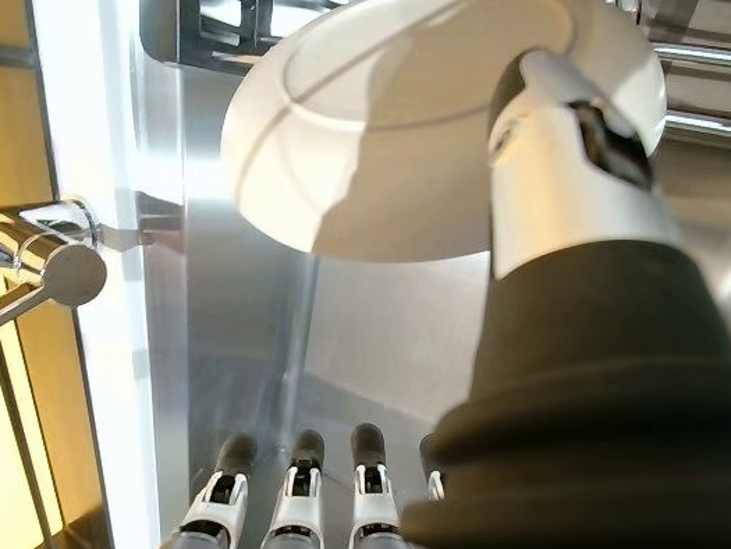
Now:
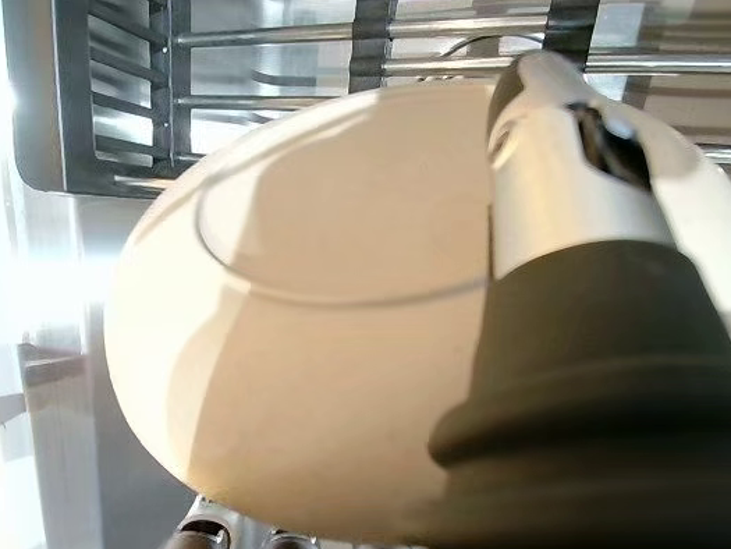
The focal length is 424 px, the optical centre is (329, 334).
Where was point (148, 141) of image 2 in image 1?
[236, 22]
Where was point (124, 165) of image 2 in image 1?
[219, 42]
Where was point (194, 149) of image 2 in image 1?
[272, 32]
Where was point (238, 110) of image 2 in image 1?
out of view
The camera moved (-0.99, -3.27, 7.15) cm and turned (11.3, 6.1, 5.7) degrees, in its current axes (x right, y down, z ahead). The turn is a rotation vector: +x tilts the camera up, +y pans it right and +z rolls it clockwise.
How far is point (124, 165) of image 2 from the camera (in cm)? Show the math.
In image 1: (219, 42)
Lens distortion: small
Corrected for the turn = (219, 42) rotated by (-11.3, -6.1, -5.7) degrees = (161, 157)
Disparity in x = 161 - 124 = 37 px
Pixels from centre = 161 - 329 = -168 px
Depth = (focal length * move right - pixels from centre * move ahead) / disparity = (424 * (-0.99) - (-168) * 7.15) / 37 = (-419.76 - (-1201.2)) / 37 = 781.44 / 37 = 21.1 cm
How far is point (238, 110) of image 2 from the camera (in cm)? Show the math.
In image 1: out of view, so can't triangulate
Depth ≈ 22.6 cm
